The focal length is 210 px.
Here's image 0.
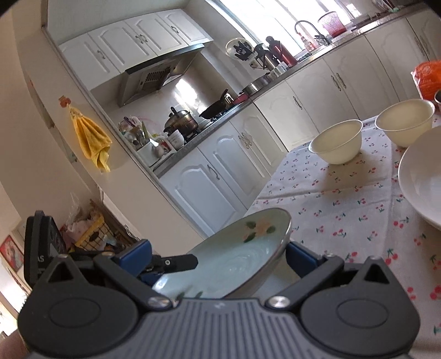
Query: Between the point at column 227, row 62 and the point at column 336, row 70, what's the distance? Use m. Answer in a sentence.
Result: The actual distance between the point at column 227, row 62 and the point at column 336, row 70 is close to 1.18 m.
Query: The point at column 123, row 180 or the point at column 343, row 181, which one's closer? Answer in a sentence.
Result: Comparing the point at column 343, row 181 and the point at column 123, row 180, the smaller distance from the camera belongs to the point at column 343, row 181.
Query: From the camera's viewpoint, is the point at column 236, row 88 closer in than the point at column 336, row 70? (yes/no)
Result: No
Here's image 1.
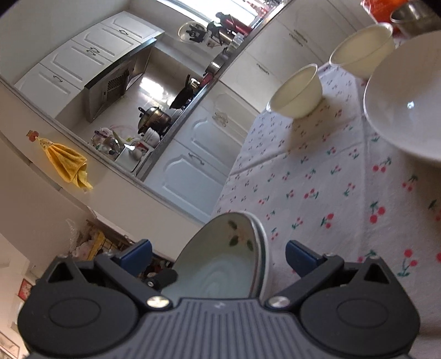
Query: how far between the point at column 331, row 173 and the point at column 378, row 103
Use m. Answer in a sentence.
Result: A string stretched from the point at column 331, row 173 to the point at column 378, row 103 would measure 0.08 m.
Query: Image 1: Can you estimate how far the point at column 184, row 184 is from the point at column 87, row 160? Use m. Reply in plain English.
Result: Straight-line distance, the point at column 87, row 160 to the point at column 184, row 184: 0.59 m.
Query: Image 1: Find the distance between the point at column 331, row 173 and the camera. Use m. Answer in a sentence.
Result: From the lens, the point at column 331, row 173 is about 0.17 m away.
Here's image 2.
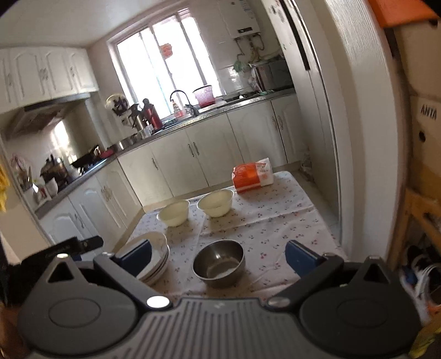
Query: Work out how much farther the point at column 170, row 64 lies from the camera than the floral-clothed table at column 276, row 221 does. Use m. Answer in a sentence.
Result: The offset in depth of the point at column 170, row 64 relative to the floral-clothed table at column 276, row 221 is 1.43 m.
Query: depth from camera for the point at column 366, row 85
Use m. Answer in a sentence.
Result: Relative to the camera, the point at column 366, row 85 sits at a depth of 0.28 m.
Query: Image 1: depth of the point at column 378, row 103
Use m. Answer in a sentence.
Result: The range from the camera to the point at column 378, row 103 is 0.13 m.
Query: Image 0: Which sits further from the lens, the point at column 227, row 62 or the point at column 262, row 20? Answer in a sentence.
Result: Measured from the camera, the farther of the point at column 262, row 20 and the point at column 227, row 62 is the point at column 227, row 62.
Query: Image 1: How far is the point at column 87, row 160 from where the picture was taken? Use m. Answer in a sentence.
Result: From the lens, the point at column 87, row 160 is about 0.75 m away.
